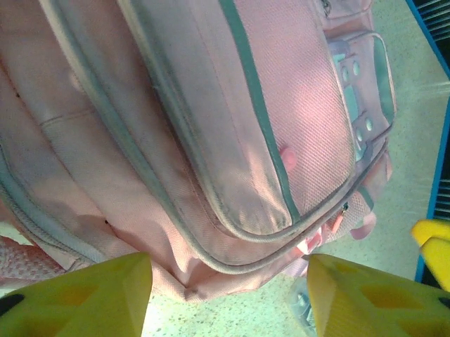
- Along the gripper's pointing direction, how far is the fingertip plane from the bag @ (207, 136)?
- Looks like 0.056 metres.
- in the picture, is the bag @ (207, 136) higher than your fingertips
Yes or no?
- Yes.
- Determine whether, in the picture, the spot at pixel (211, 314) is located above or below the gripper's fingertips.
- In the picture, the spot at pixel (211, 314) is below the gripper's fingertips.
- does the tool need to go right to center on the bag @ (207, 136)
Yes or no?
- No.
